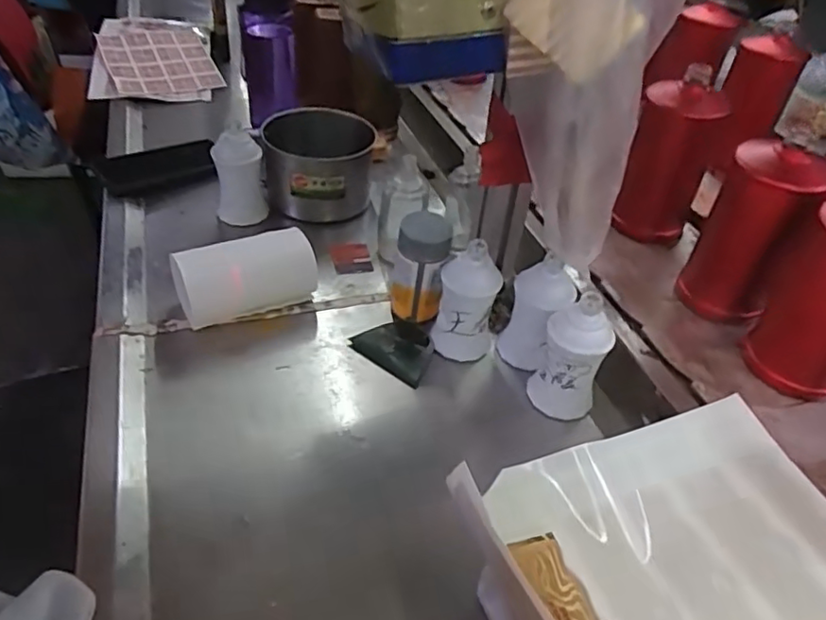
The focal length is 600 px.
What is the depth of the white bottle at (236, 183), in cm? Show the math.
Endpoints: (233, 128), (244, 226)
Real size ≈ 11.7 cm
Size in pixels = √((244 - 233)² + (226 - 128)²) = 99 px
Distance from the camera = focal length × real size / size in pixels = 600 × 11.7 / 99 = 70.9 cm
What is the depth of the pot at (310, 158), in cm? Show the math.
Endpoints: (260, 138), (375, 138)
Real size ≈ 14.5 cm
Size in pixels = 375 - 260 = 115 px
Distance from the camera = focal length × real size / size in pixels = 600 × 14.5 / 115 = 75.7 cm
